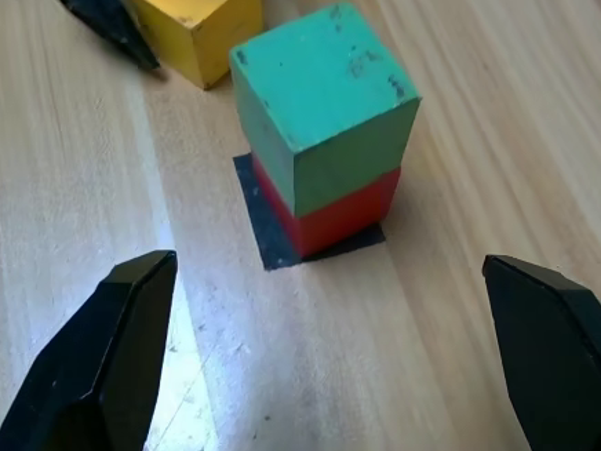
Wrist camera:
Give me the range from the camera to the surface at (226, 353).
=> Approx. 0.194 m.
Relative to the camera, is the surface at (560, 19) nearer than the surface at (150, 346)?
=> No.
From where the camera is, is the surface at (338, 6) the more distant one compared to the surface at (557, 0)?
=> No.
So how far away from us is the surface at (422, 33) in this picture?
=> Approx. 0.255 m.
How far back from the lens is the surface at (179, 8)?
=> Approx. 0.219 m.
